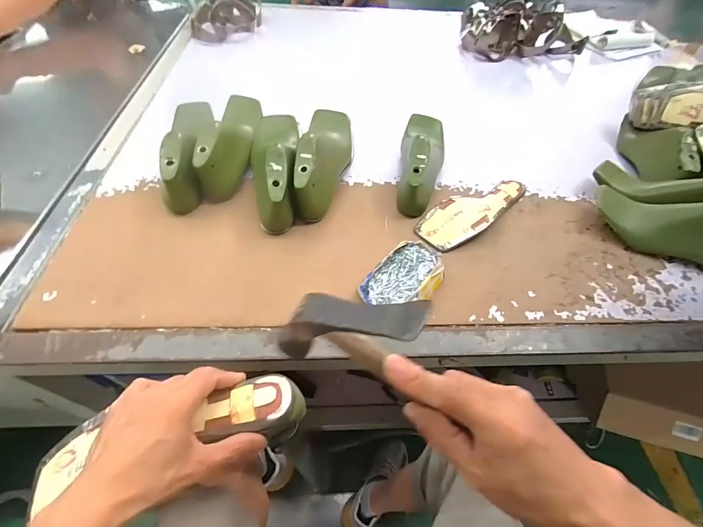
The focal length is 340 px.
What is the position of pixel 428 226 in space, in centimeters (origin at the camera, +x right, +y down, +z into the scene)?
(12.3, -5.8, 53.4)

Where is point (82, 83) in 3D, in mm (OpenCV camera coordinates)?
(-844, -565, 1107)

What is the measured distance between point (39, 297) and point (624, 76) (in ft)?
4.728

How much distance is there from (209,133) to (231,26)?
601mm

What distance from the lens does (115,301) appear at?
451mm

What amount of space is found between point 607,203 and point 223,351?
624 mm

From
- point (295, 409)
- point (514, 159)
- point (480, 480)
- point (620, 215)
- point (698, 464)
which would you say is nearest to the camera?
point (480, 480)

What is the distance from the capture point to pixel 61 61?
1.037 m

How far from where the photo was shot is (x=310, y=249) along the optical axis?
53.4 cm

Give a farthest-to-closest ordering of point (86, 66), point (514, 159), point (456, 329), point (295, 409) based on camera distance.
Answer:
1. point (86, 66)
2. point (514, 159)
3. point (456, 329)
4. point (295, 409)

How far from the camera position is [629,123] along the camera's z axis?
0.689m

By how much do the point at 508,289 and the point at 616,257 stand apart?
8.18 inches

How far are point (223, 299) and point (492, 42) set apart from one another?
100.9 centimetres

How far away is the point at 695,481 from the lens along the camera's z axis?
867 millimetres

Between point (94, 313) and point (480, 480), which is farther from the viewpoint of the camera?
point (94, 313)

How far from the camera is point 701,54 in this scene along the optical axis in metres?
1.007

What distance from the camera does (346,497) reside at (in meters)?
0.921

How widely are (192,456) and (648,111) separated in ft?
3.022

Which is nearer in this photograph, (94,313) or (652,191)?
(94,313)

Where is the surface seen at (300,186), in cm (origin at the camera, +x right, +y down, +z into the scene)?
(-7.1, -10.8, 48.5)

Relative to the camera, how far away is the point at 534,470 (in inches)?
7.34

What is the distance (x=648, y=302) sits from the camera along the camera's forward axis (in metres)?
0.467
